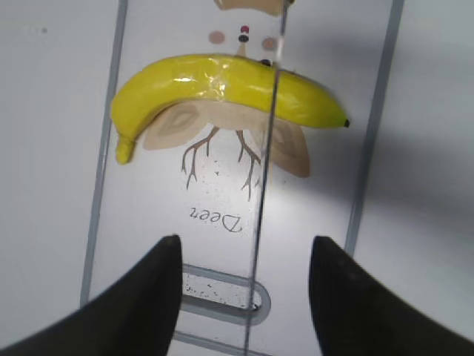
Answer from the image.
Question: In 3D, how far are the fingertips from the banana near (222, 85)?
Answer: approx. 171 mm

